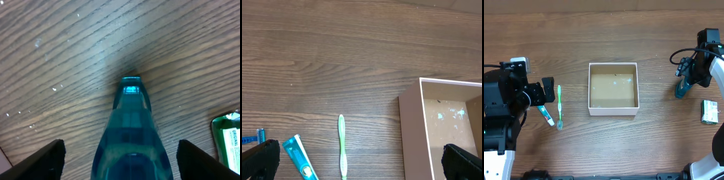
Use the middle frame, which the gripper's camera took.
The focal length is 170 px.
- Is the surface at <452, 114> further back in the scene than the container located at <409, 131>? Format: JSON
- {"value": true}
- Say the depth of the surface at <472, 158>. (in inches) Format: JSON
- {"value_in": 2.9}
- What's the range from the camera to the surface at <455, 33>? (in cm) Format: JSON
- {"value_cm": 53.7}
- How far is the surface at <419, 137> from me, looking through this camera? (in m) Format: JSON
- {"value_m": 0.300}
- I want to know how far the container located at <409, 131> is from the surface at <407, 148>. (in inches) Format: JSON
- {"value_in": 1.3}
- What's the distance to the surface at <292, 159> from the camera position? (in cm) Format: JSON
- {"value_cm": 31.1}
